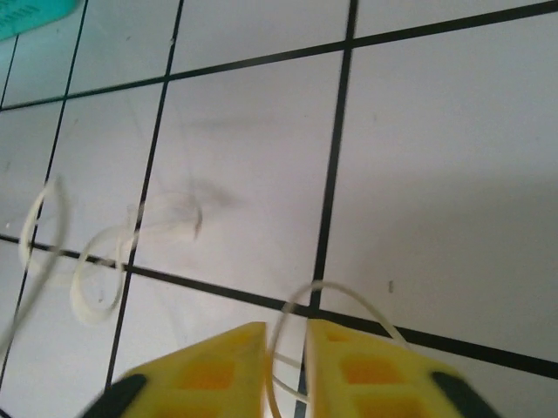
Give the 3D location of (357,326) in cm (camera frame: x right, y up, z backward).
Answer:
(2.5, -3.7, -11.0)

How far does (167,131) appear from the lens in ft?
0.566

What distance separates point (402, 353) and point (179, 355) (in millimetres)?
46

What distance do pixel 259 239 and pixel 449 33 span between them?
96 mm

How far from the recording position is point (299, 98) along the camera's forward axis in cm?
13.6

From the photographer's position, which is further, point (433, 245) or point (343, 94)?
point (343, 94)

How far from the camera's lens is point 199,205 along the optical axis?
153 mm

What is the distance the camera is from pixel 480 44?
0.106m

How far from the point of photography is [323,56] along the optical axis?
0.439 ft

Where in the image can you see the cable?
(349,292)

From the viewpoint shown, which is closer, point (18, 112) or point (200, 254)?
point (200, 254)

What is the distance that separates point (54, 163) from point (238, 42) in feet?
0.496

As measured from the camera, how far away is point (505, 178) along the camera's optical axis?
9.7 cm

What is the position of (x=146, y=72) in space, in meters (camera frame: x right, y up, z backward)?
(-0.074, 0.078, -0.190)

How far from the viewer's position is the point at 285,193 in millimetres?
132

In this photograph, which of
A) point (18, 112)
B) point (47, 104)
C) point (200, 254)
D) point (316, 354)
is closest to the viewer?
point (316, 354)

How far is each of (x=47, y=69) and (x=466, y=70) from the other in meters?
0.279

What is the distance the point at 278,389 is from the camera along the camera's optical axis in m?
0.120
